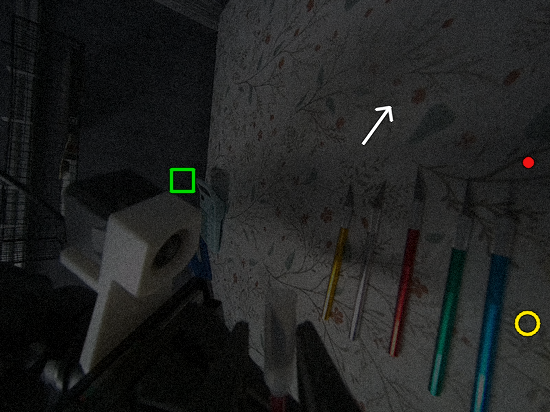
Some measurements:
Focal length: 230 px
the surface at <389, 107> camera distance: 197 mm
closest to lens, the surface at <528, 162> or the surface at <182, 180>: the surface at <528, 162>
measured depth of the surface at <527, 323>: 126 mm
